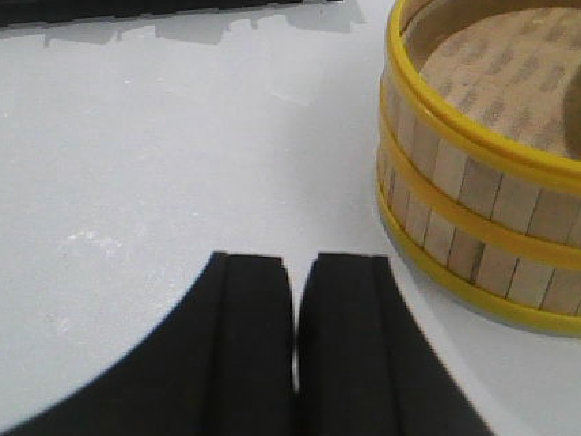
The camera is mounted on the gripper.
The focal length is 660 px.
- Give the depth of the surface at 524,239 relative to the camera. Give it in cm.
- 32.9 cm
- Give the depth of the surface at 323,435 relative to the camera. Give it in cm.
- 7.5 cm
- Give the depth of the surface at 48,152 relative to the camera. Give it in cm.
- 48.8 cm
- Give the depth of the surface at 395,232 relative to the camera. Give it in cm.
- 41.6 cm
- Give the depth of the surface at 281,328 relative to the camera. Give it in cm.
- 9.4 cm
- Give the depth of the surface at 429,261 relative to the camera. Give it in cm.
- 39.5 cm
